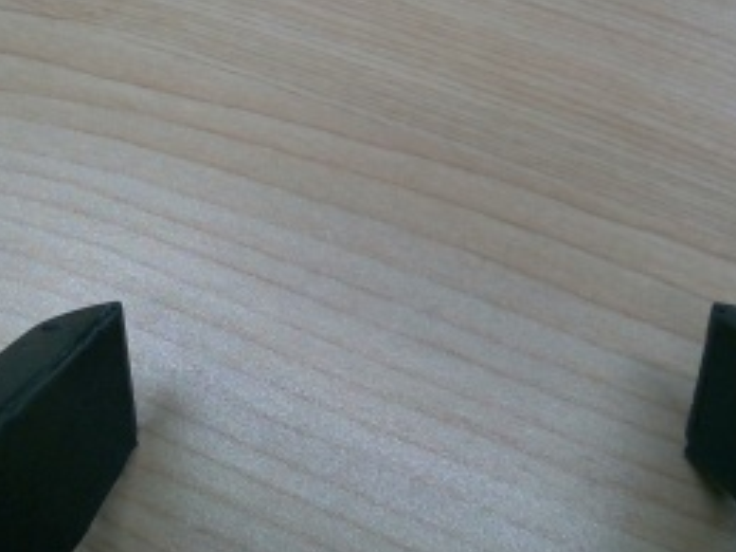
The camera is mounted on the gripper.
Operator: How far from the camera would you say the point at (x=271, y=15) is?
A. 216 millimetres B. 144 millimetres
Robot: B
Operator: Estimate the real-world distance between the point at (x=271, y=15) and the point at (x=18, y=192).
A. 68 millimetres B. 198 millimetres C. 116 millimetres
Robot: A
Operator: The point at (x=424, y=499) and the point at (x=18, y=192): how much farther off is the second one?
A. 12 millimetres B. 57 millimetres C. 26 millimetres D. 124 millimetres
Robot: C
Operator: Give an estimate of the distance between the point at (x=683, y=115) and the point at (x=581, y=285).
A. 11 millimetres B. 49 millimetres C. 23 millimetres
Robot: B
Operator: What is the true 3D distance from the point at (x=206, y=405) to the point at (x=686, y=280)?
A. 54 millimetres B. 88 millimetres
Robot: B
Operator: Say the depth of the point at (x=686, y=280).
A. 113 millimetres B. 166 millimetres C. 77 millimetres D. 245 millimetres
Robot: A
